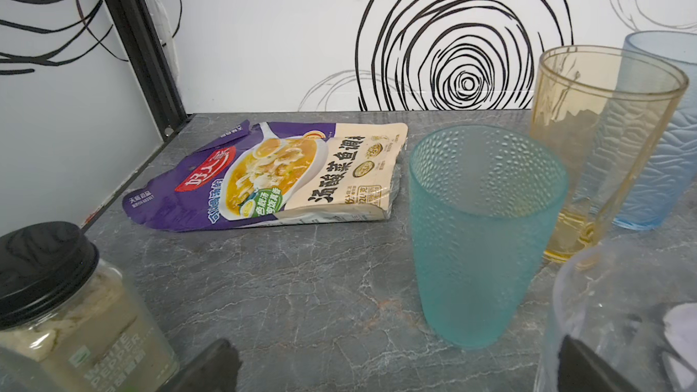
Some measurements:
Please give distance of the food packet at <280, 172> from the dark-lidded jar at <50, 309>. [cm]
19.8 cm

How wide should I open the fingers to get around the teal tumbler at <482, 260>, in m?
0.069 m

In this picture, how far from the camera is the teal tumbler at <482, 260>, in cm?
16.3 cm

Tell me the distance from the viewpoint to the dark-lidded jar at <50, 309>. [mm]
137 mm

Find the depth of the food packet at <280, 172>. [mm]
329 mm

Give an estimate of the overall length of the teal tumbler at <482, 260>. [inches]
4.8 in

